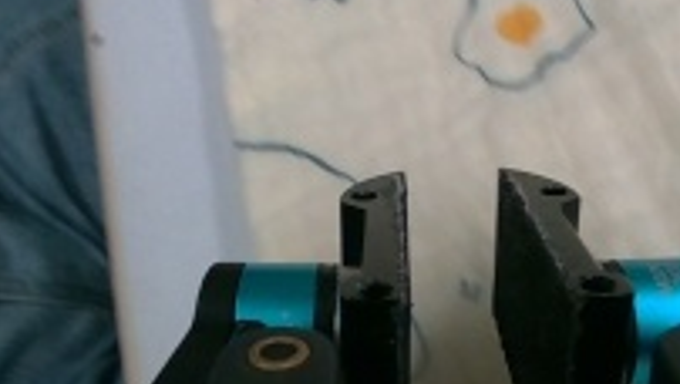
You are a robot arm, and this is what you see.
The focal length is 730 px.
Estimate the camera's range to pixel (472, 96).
Around 14.6 centimetres.
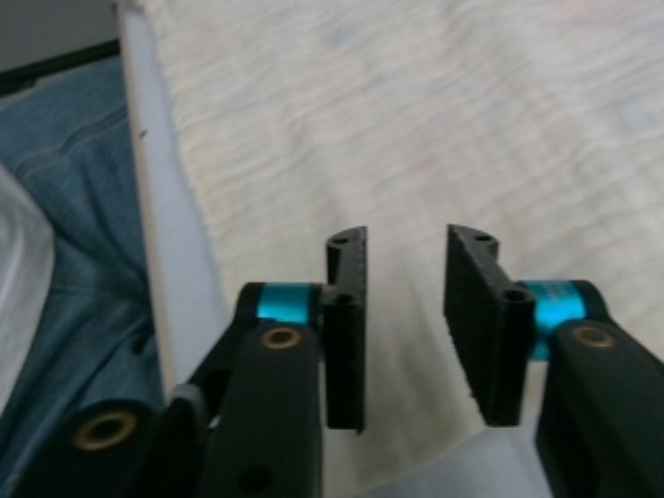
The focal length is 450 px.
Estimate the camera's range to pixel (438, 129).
Around 16.2 centimetres.
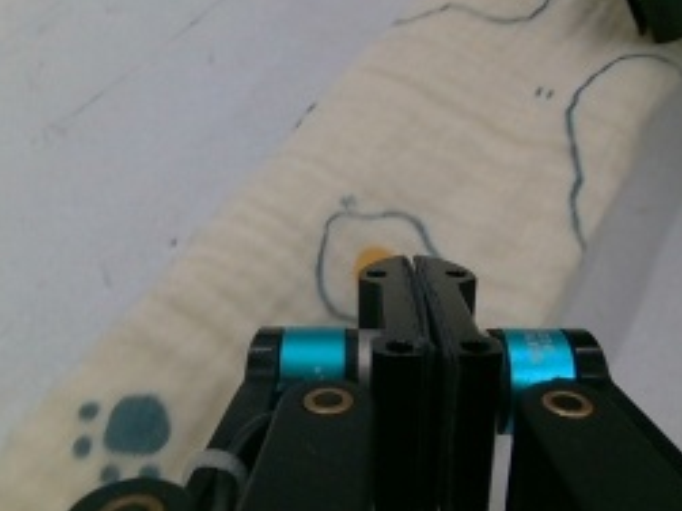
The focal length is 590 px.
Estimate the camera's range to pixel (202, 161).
Around 15.6 centimetres.
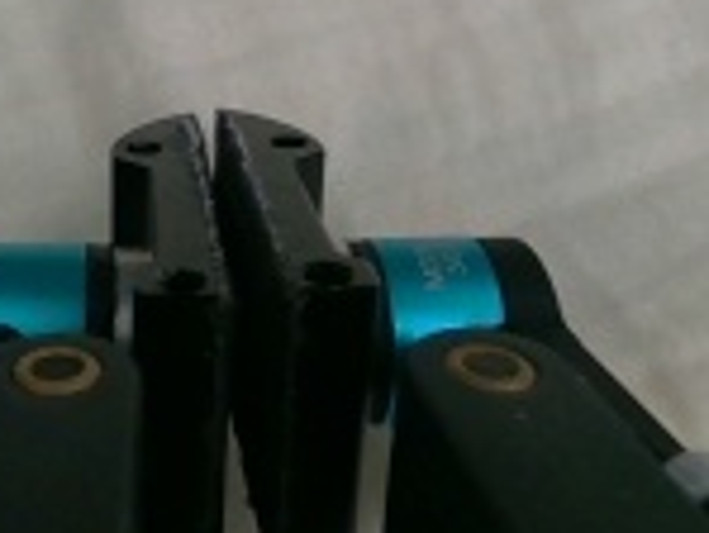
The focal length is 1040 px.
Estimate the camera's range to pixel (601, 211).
Around 11.7 centimetres.
